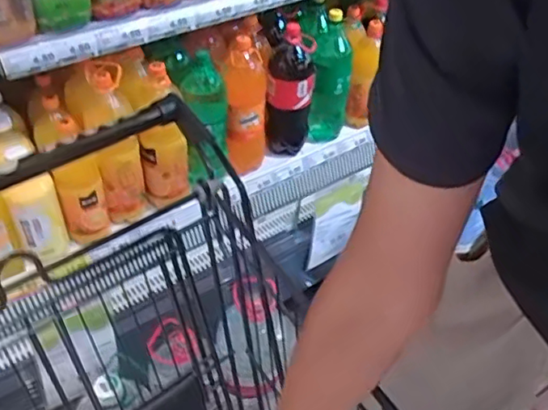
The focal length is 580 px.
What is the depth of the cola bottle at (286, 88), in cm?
132.6
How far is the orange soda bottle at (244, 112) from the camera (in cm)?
127.7
